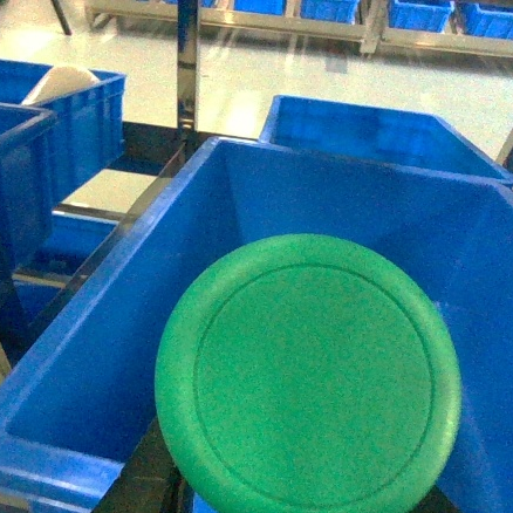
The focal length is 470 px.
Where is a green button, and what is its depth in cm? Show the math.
Location: (307, 388)
Endpoints: (155, 390), (460, 390)
Apparent span = 460 - 155 = 305 px
True span ≈ 4.2 cm
Distance = focal length × true span / apparent span = 470 × 4.2 / 305 = 6.5 cm
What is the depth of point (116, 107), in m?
0.944
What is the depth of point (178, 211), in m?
0.419
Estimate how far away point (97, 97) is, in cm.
84.9
